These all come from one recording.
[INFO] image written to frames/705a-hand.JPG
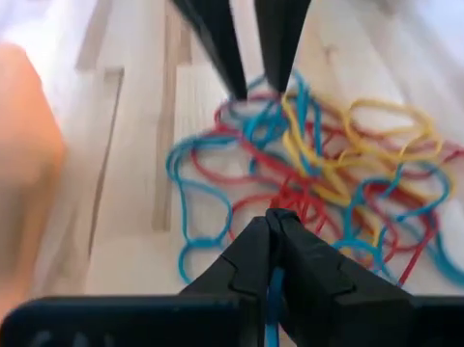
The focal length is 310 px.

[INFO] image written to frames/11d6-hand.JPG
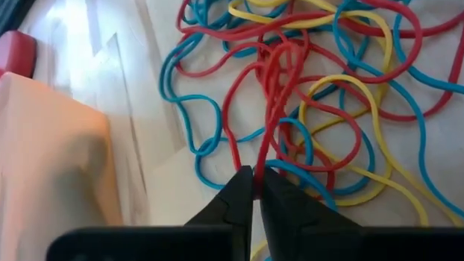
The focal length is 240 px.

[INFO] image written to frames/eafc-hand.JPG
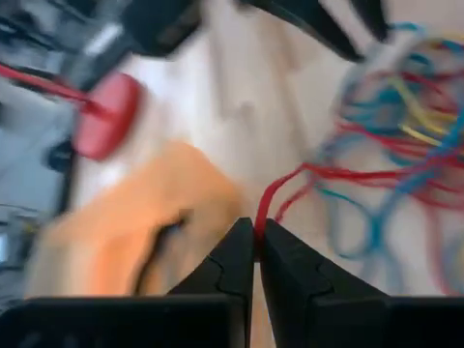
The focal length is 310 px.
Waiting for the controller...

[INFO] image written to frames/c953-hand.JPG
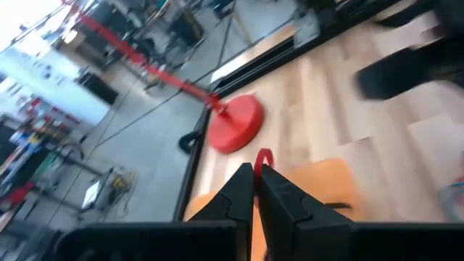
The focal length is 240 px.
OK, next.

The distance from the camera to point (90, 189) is 318 cm.
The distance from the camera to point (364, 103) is 36 cm.
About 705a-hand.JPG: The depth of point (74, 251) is 18 cm.
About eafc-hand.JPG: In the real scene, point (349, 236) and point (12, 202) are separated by 401 cm, point to point.
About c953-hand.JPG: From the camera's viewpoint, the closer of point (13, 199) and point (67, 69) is point (13, 199).
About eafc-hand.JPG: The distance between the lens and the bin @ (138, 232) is 35 cm.
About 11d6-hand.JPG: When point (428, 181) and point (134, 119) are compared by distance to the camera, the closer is point (428, 181).
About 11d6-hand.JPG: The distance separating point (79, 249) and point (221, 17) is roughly 14 cm.
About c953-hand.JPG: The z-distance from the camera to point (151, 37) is 443 cm.
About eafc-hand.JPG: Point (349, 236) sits 20 cm from the camera.
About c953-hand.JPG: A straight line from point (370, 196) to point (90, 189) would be 366 cm long.
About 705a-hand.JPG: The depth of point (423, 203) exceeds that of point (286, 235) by 10 cm.
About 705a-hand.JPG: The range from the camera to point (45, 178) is 20 cm.
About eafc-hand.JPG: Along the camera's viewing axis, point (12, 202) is 334 cm out.
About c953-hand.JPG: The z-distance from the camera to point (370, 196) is 28 cm.
